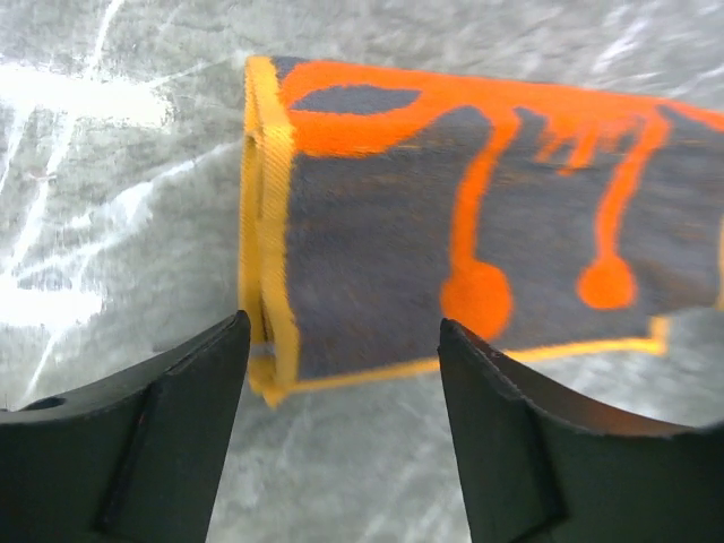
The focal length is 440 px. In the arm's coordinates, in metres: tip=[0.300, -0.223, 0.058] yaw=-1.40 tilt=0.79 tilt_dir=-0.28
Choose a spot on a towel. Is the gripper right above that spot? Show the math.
Towel: at (544, 215)
Spot straight below the gripper: (317, 307)
Gap right in the image: about 0.111 m
Gap up in the image: about 0.035 m
Image right, in the arm's axes = (cos(yaw), sin(yaw)) = (cos(-1.40), sin(-1.40)) = (0.170, -0.985)
Image up, in the arm's axes = (-sin(yaw), cos(yaw)) = (0.985, 0.170)
Move = gap right * image right + gap up * image up = 0.111 * (0.170, -0.985) + 0.035 * (0.985, 0.170) = (0.053, -0.103) m
New position = tip + move = (0.300, -0.223) + (0.053, -0.103) = (0.353, -0.326) m
Distance to move = sqrt(0.053^2 + (-0.103)^2) = 0.116 m
Lined up (within 0.02 m)? 0.116 >= 0.02, so no
